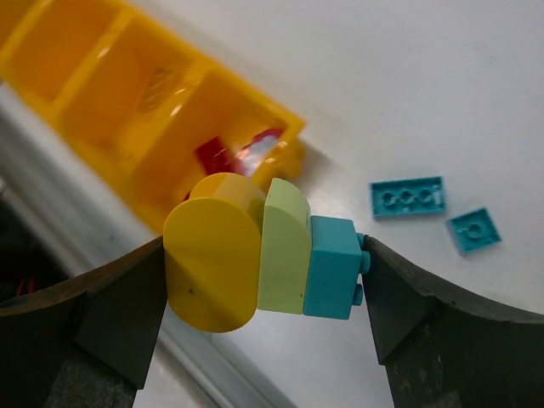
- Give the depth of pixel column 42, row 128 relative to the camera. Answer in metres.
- Its depth is about 0.465 metres.
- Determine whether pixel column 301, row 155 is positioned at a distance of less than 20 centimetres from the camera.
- No.
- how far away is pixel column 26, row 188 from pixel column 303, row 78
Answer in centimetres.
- Just about 41.8 centimetres.
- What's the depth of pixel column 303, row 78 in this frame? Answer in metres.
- Around 0.372 metres.
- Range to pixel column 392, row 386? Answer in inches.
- The camera is 4.1 inches from pixel column 392, row 386.
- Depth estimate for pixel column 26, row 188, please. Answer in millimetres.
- About 472 millimetres.
